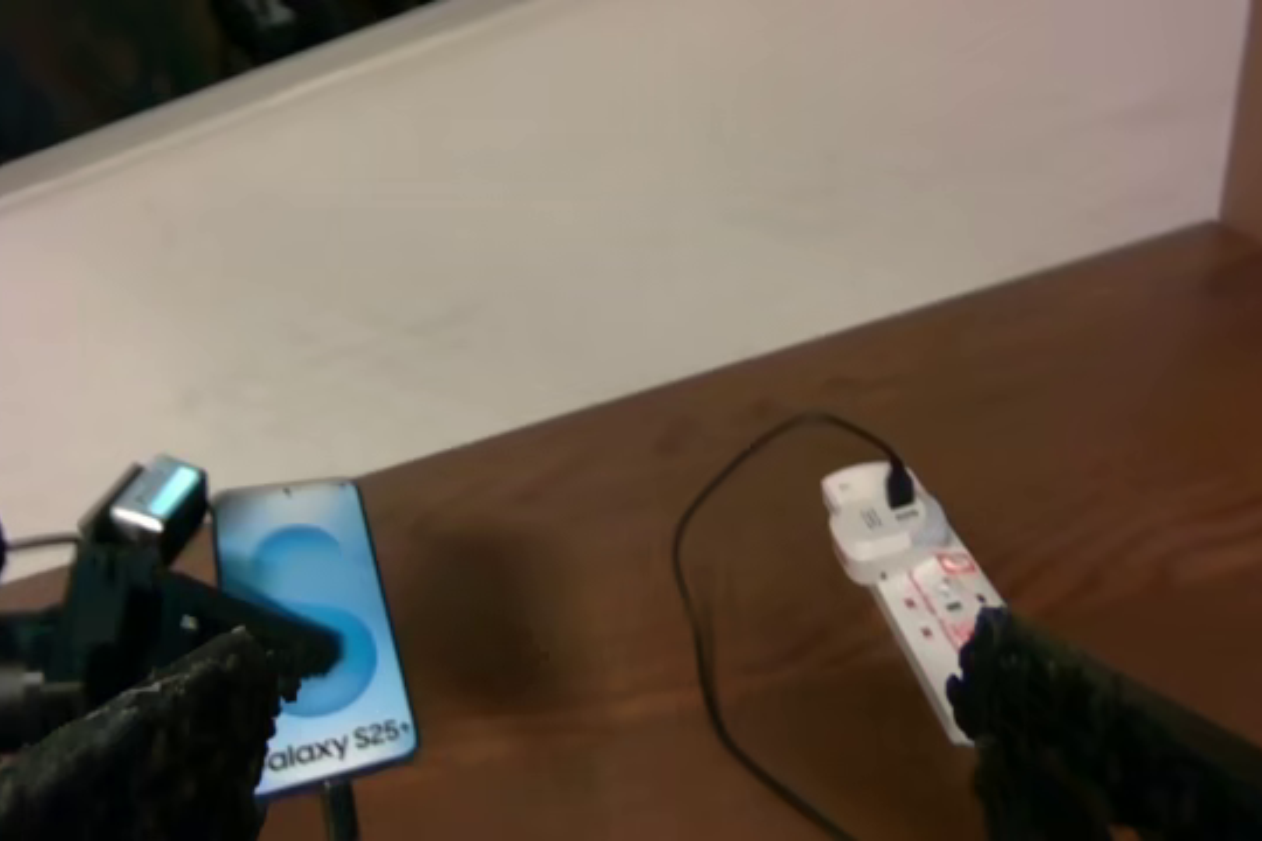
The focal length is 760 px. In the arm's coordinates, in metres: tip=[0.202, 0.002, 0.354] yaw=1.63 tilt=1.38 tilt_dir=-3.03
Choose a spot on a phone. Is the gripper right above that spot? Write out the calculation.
Phone: pixel (297, 559)
Spot straight below the gripper: below the image
Offset right in the image ≈ -0.201 m
Offset up in the image ≈ 0.209 m
Image right, in the arm's axes = (cos(yaw), sin(yaw)) = (cos(1.63), sin(1.63)) = (-0.059, 0.998)
Image up, in the arm's axes = (-sin(yaw), cos(yaw)) = (-0.998, -0.059)
Move = offset right * image right + offset up * image up = -0.201 * (-0.059, 0.998) + 0.209 * (-0.998, -0.059) = (-0.197, -0.213) m
Goal = tip + move = (0.202, 0.002) + (-0.197, -0.213) = (0.005, -0.211) m
Distance to move = sqrt((-0.197)^2 + (-0.213)^2) = 0.290 m
Lined up (within 0.02 m)? 0.290 >= 0.02, so no
